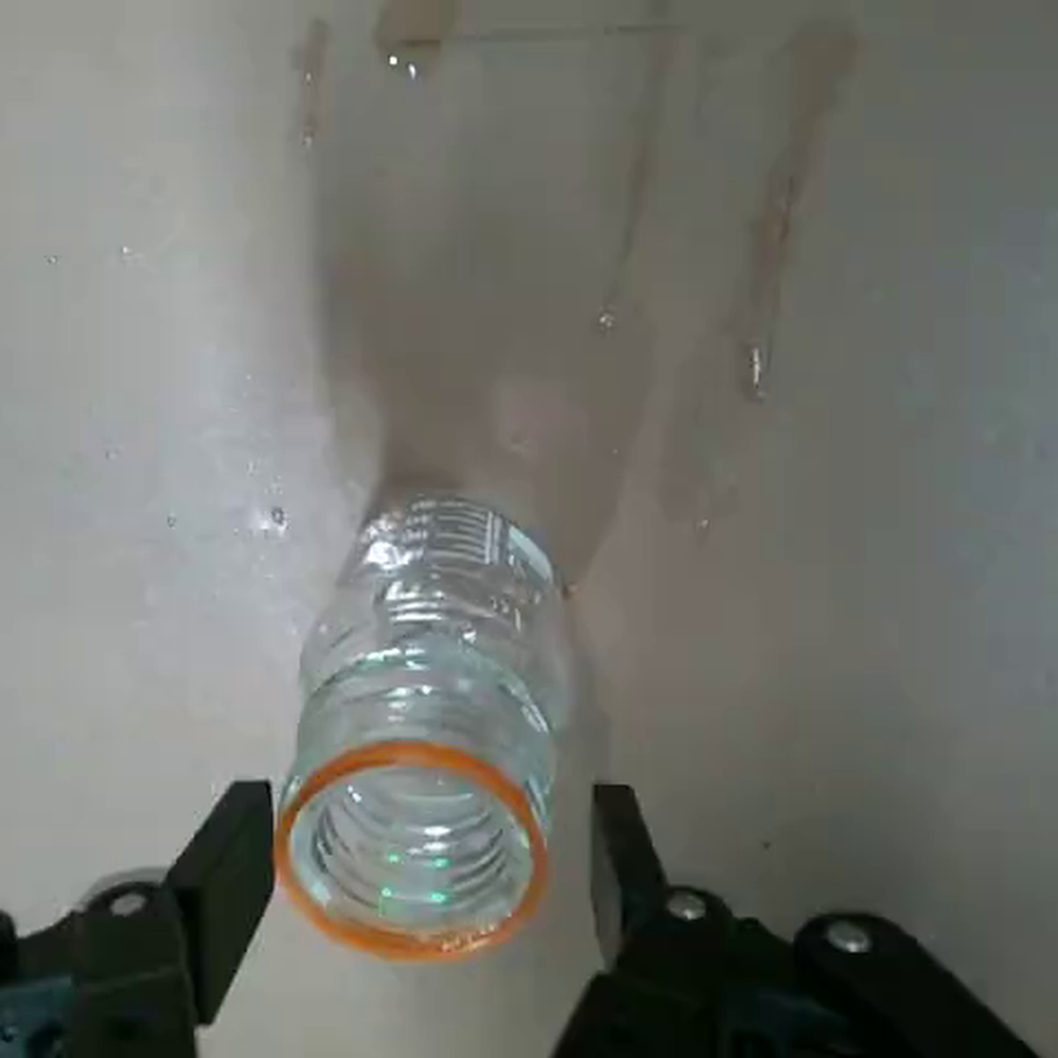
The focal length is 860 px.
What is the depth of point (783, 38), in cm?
17.0
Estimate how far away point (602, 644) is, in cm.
22.5
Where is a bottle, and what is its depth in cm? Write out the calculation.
Pixel: (435, 662)
Endpoints: (304, 711), (555, 745)
Size in the image = √((555 − 304)² + (745 − 711)²) = 253 px
Real size ≈ 4.5 cm
Depth = focal length × real size ÷ size in the image = 860 × 4.5 ÷ 253 = 15.3 cm
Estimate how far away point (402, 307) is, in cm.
19.3
